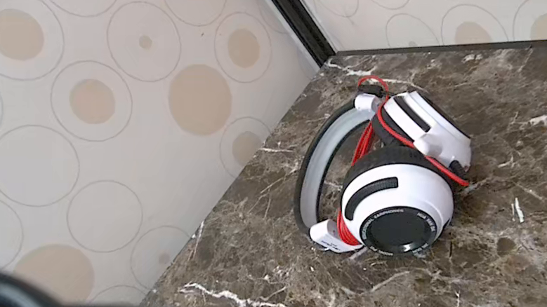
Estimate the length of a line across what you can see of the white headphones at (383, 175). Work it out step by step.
Actual size ≈ 15.5 cm
Endpoints: (345, 251), (423, 97)
Size in pixels = √((423 − 345)² + (251 − 97)²) = 173 px
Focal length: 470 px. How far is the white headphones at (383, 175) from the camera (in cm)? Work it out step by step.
Depth = focal length × actual size / size in pixels = 470 × 15.5 / 173 = 42.1 cm
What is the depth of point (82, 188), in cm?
68.6
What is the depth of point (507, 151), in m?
0.453
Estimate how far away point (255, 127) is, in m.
0.831
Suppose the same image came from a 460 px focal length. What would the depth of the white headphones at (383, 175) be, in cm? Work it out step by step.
Depth = focal length × actual size / size in pixels = 460 × 15.5 / 173 = 41.2 cm
